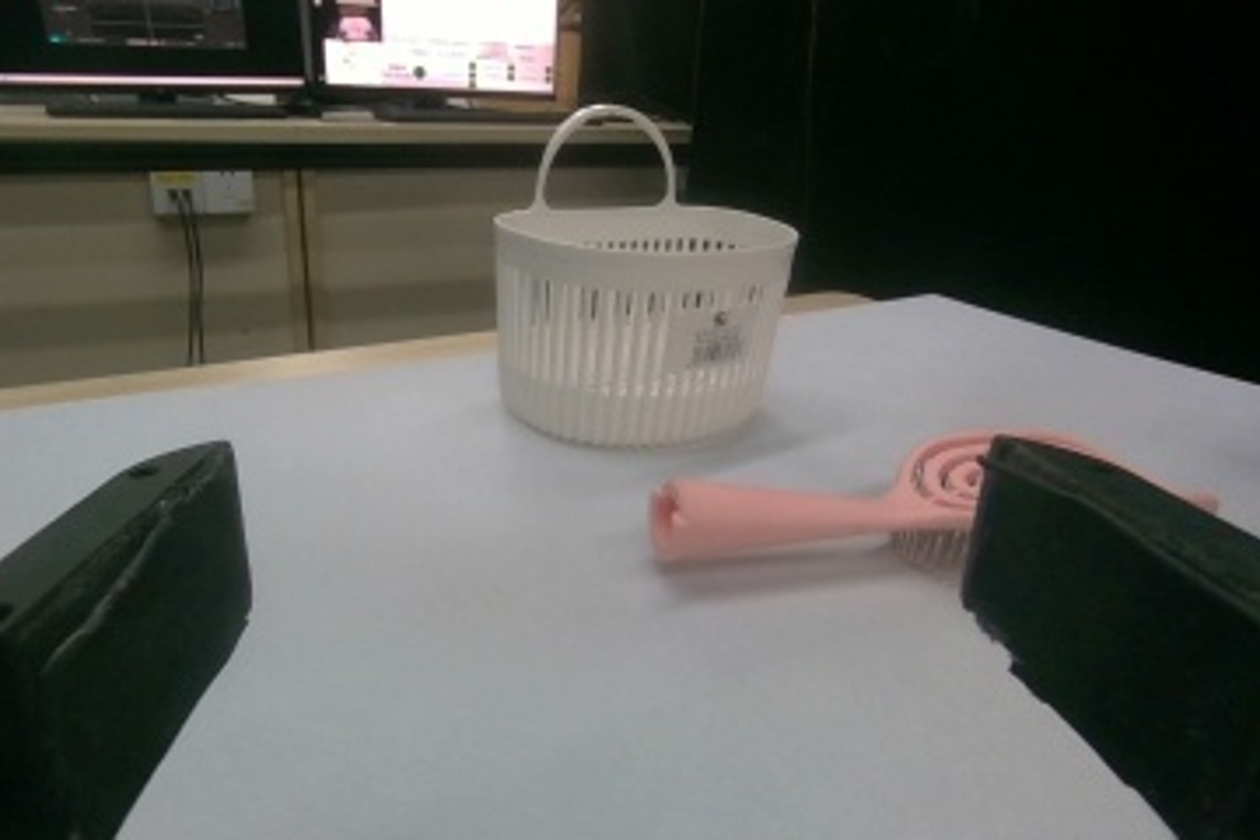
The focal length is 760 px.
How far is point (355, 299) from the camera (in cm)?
158.0
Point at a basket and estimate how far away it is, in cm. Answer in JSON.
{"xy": [638, 288], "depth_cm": 33.7}
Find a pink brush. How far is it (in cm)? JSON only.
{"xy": [715, 519], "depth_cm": 26.8}
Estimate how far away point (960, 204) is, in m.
1.100
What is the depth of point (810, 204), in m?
1.434
